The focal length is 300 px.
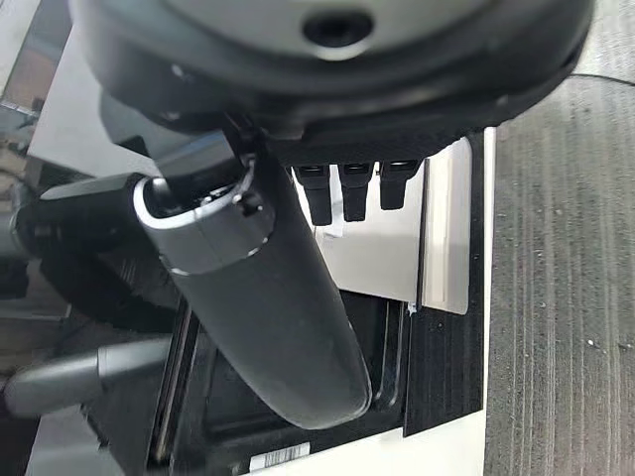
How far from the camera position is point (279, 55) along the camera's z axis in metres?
0.042

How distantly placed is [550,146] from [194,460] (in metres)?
0.793

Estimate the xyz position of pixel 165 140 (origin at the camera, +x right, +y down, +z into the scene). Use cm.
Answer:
(-2.7, -1.9, 5.3)

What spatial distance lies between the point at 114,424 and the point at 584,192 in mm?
754

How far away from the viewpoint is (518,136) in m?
0.682

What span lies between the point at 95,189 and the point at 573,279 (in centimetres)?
69.3

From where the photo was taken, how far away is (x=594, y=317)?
19.65 inches

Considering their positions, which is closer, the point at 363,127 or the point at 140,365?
the point at 363,127

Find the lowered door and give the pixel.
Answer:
[398, 249]

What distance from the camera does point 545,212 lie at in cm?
60.0

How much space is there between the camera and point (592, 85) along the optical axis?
1.942ft

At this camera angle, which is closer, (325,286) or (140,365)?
(325,286)

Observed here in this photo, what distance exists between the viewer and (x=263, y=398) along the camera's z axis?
0.083m

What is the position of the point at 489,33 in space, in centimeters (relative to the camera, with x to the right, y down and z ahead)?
(2.3, -2.9, 4.1)

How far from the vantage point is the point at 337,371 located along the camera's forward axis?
8.1 cm

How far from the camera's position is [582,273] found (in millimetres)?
528

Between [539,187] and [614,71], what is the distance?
9.89 inches

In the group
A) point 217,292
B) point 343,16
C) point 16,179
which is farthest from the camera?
point 16,179
